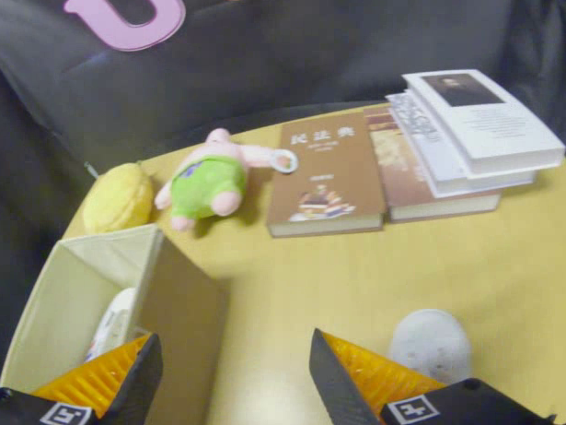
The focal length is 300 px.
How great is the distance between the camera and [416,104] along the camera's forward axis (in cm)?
47.1

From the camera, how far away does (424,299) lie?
325 mm

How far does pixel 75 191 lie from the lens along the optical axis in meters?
0.883

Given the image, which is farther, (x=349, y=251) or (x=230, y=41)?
(x=230, y=41)

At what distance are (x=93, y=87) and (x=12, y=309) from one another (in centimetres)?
78.5

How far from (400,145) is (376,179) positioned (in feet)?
0.314

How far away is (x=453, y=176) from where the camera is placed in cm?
34.1

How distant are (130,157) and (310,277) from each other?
81.1cm

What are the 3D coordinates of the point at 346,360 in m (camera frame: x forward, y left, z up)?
(0.110, -0.029, -0.069)

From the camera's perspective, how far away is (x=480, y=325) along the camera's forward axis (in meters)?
0.275

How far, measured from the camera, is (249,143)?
661 mm

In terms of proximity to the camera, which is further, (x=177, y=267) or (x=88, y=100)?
(x=88, y=100)

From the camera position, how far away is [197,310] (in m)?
0.329

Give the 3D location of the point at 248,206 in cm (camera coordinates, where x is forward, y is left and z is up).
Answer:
(52.0, 5.8, 1.1)

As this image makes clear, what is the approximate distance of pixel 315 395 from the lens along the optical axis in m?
0.285

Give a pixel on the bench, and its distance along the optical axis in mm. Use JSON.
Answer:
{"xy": [469, 277], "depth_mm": 319}

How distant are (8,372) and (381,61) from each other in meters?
0.948
